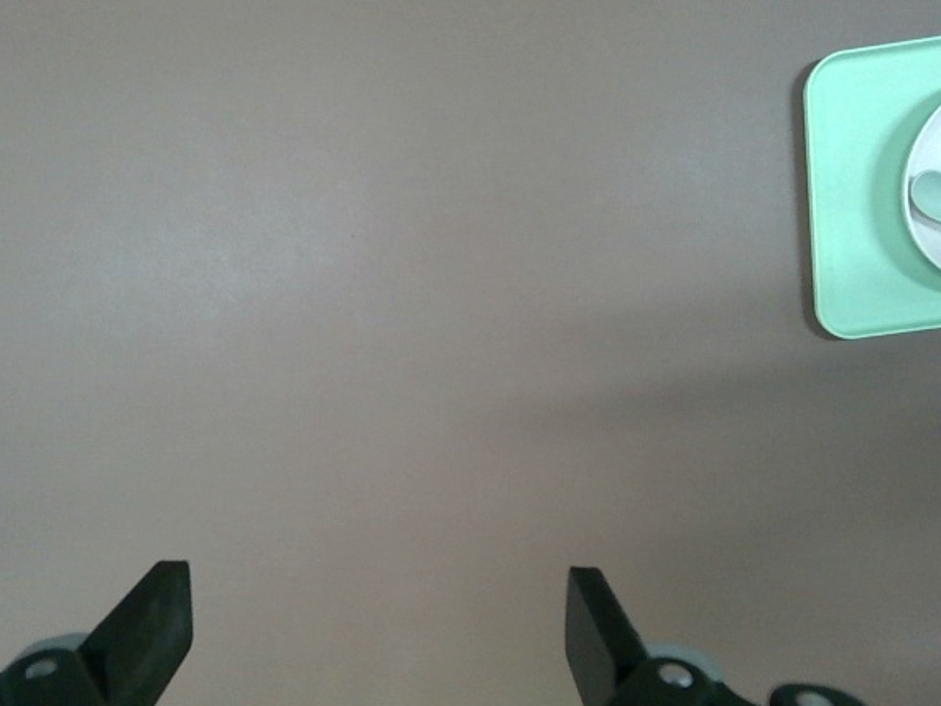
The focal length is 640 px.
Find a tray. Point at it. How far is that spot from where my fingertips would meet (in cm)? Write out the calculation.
Where the fingertips would meet: pixel (379, 603), depth ≈ 16.4 cm
Tray: pixel (857, 208), depth ≈ 60.3 cm
Forward = object depth − fingertip depth = 60.3 − 16.4 = 43.9 cm
Right of the fingertips ≈ 42.9 cm
Down from the fingertips ≈ -21.0 cm
Distance = √(forward² + right² + down²) = √(43.9² + 42.9² + (-21.0)²) = 64.9 cm
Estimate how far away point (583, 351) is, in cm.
62.7
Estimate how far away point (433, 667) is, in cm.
67.4
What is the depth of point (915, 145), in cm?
58.3
